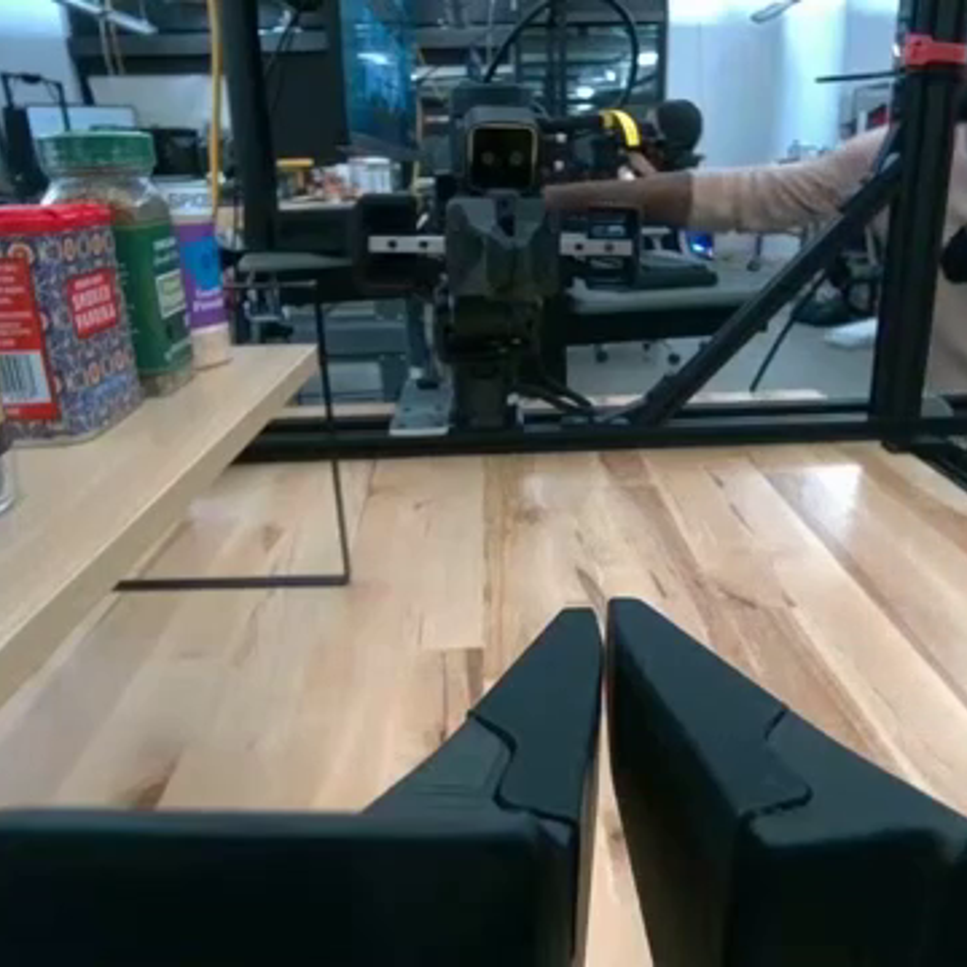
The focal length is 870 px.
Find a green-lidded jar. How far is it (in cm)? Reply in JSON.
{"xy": [98, 162], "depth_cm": 36.0}
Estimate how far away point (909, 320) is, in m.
0.747
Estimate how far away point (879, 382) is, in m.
0.786
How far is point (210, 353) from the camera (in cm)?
45.3
